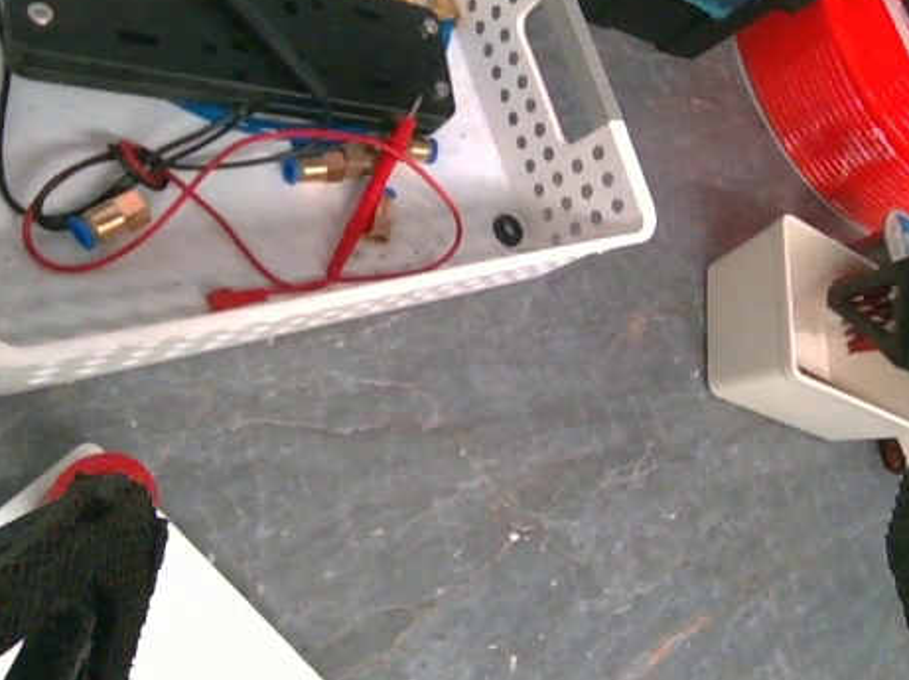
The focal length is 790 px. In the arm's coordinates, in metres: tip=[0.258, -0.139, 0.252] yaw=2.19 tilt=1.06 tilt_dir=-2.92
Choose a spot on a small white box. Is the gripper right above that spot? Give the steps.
Small white box: at (781, 363)
Spot straight below the gripper: (164, 664)
Offset right in the image ≈ 0.291 m
Offset up in the image ≈ 0.164 m
Image right, in the arm's axes = (cos(yaw), sin(yaw)) = (cos(2.19), sin(2.19)) = (-0.580, 0.814)
Image up, in the arm's axes = (-sin(yaw), cos(yaw)) = (-0.814, -0.580)
Move = offset right * image right + offset up * image up = 0.291 * (-0.580, 0.814) + 0.164 * (-0.814, -0.580) = (-0.302, 0.142) m
New position = tip + move = (0.258, -0.139) + (-0.302, 0.142) = (-0.044, 0.003) m
Distance to move = sqrt((-0.302)^2 + 0.142^2) = 0.334 m
Lined up (within 0.02 m)? 0.334 >= 0.02, so no
